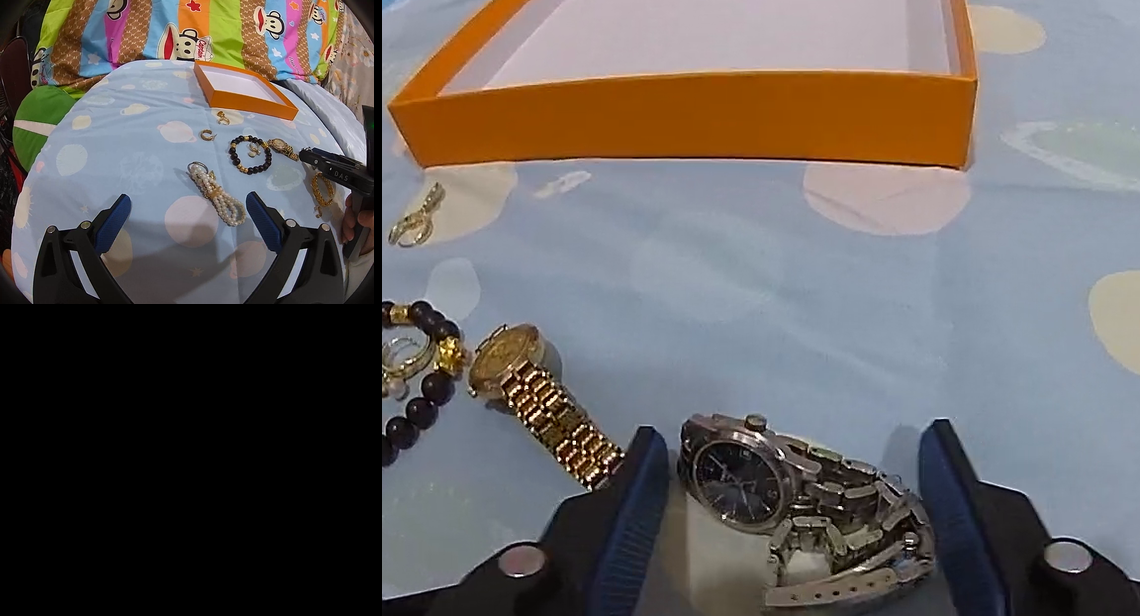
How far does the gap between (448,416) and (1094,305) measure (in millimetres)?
170

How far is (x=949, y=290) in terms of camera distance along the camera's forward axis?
0.149 m

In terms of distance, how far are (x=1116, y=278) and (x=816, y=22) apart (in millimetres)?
169

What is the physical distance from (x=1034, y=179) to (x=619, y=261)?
12.5 cm

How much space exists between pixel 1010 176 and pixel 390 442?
0.193 metres

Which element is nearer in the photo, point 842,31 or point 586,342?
point 586,342

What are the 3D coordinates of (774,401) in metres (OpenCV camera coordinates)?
(0.003, 0.021, 0.137)

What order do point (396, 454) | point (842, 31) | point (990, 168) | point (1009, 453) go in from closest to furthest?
point (1009, 453)
point (396, 454)
point (990, 168)
point (842, 31)

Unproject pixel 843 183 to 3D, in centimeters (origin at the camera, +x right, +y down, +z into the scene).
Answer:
(2.4, -3.6, 17.7)

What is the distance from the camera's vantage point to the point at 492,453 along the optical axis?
138 mm

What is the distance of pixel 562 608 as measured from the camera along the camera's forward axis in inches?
2.85

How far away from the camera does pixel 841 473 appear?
115mm

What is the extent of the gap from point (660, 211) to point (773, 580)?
0.365 feet

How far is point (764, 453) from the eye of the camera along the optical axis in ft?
0.367

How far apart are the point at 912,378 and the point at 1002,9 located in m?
0.198

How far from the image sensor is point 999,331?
0.456ft

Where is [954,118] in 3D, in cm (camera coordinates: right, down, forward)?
(5.5, -5.4, 16.2)

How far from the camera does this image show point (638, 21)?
0.267m

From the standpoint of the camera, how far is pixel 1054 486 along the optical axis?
114 millimetres

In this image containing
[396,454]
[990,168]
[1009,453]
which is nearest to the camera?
[1009,453]

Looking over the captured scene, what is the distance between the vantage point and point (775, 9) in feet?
0.836

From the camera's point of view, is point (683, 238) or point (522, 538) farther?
point (683, 238)

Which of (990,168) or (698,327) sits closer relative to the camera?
(698,327)
